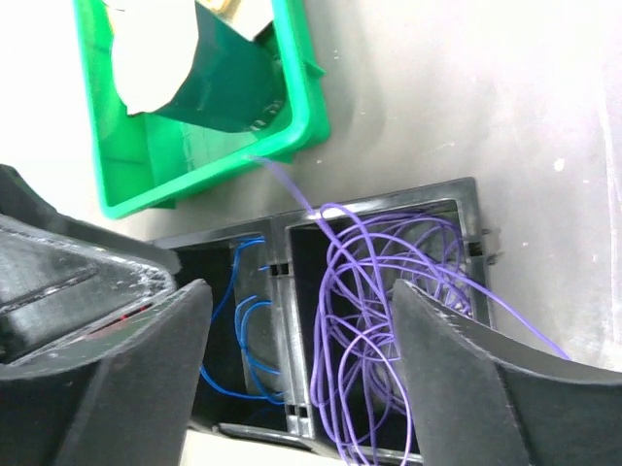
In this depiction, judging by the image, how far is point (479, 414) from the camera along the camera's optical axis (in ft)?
0.246

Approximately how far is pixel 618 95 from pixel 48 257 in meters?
0.309

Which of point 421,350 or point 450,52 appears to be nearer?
point 421,350

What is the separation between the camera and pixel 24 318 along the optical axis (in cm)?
16.2

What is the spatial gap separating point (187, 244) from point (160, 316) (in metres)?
0.193

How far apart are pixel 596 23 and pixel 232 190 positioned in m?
0.294

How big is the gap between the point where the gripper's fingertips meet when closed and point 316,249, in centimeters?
10.9

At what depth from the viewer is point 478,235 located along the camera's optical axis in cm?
18.2

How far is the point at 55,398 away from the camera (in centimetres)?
5.6

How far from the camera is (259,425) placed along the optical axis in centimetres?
30.4

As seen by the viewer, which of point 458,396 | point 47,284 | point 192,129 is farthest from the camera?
point 192,129

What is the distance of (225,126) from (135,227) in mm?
214

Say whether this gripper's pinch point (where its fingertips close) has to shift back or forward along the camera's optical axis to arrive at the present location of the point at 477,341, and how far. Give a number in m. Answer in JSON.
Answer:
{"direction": "back", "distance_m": 0.062}

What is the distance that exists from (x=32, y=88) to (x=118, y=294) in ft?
1.768

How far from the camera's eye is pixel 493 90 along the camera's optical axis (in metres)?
0.248

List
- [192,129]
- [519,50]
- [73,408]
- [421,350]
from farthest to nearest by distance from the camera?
[192,129], [519,50], [421,350], [73,408]

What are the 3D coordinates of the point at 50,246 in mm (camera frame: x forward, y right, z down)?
(166, -115, 4)

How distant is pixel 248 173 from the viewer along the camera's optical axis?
14.01 inches

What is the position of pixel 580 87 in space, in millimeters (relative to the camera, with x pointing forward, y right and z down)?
(224, 161, -88)

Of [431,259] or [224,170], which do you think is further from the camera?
[224,170]

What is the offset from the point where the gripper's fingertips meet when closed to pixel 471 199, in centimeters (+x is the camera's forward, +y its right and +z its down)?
(3.4, 8.1, -3.8)

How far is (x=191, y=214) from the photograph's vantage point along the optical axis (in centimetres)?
39.7

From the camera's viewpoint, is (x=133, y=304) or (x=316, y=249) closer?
(x=133, y=304)

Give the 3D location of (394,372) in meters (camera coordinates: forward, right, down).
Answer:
(0.276, 0.061, 0.099)

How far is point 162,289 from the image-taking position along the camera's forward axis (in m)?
0.183

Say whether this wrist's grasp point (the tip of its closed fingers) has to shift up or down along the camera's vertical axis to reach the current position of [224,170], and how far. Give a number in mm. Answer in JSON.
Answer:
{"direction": "up", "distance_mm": 70}
